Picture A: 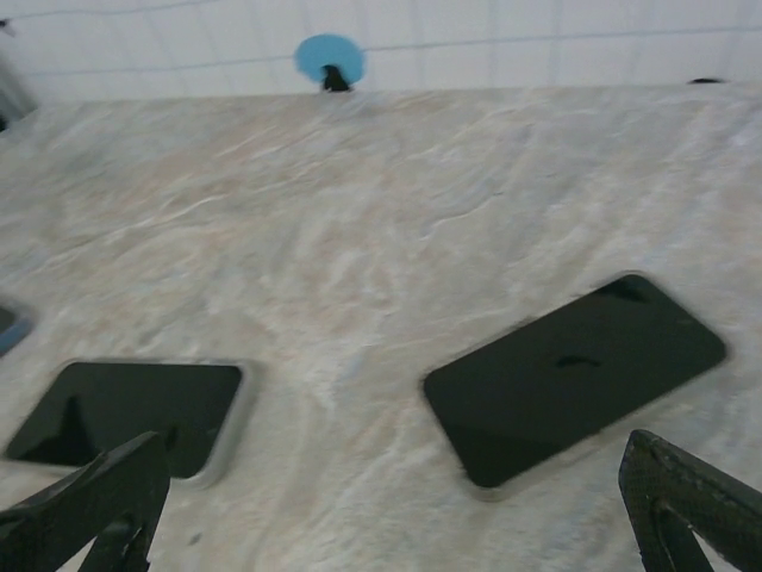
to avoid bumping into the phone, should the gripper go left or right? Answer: Right.
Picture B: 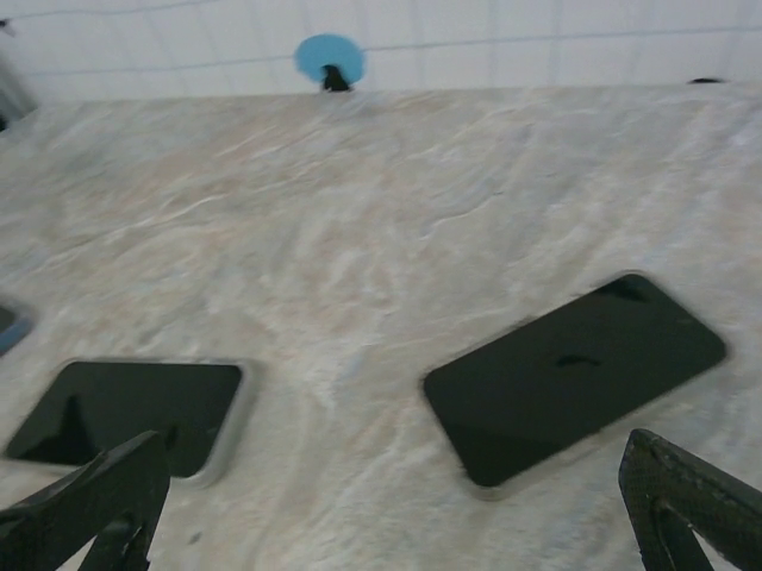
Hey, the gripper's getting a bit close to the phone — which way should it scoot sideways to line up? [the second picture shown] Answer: Left.
